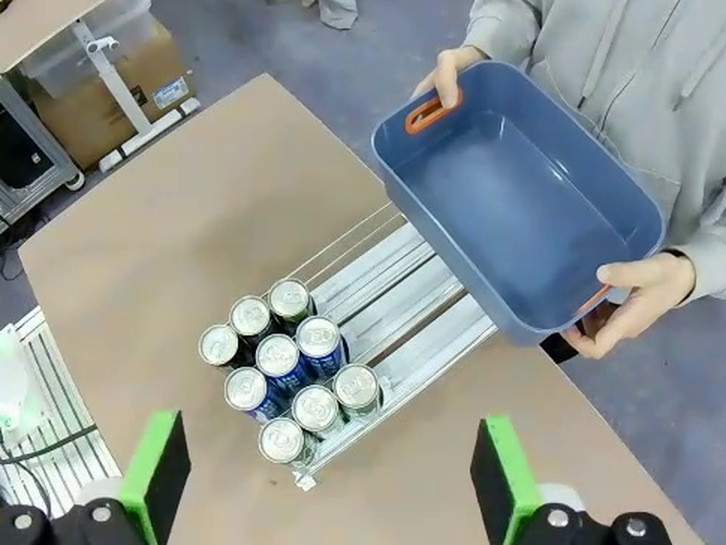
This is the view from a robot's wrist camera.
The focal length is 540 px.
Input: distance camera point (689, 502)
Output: 141 centimetres.
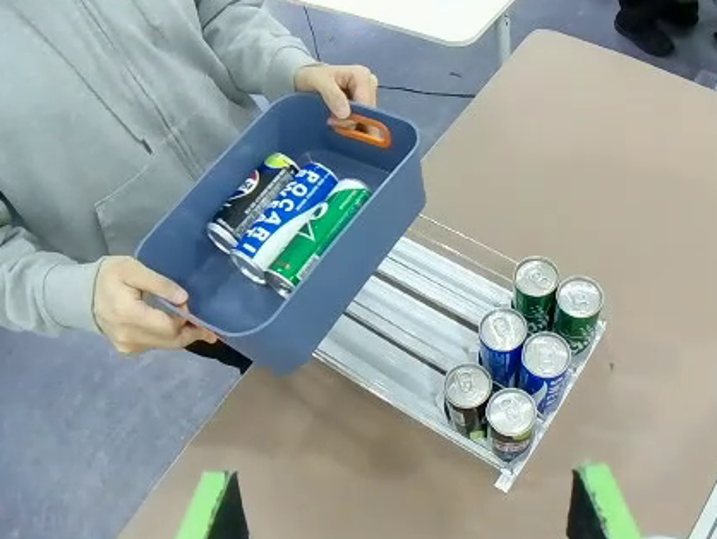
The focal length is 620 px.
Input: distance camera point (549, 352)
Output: 61 centimetres.
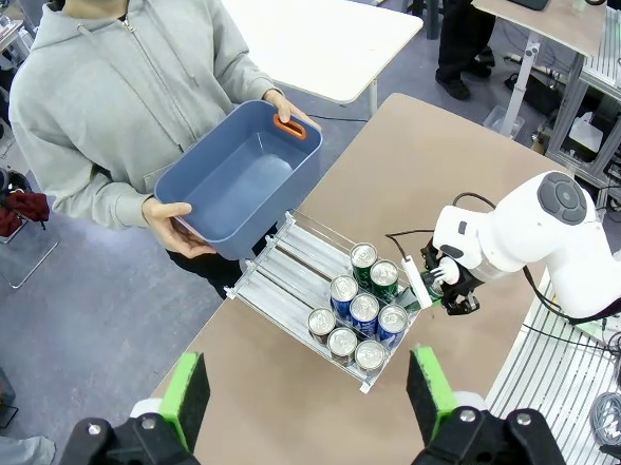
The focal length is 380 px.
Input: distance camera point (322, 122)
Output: 233 centimetres.
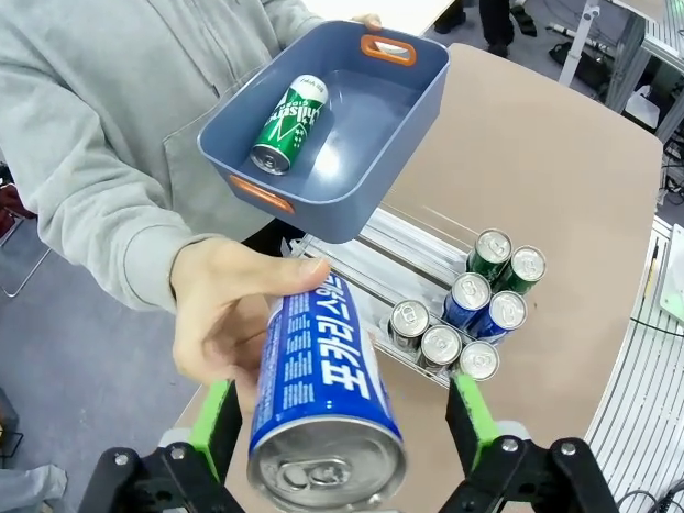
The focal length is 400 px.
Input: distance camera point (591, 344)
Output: 57 centimetres.
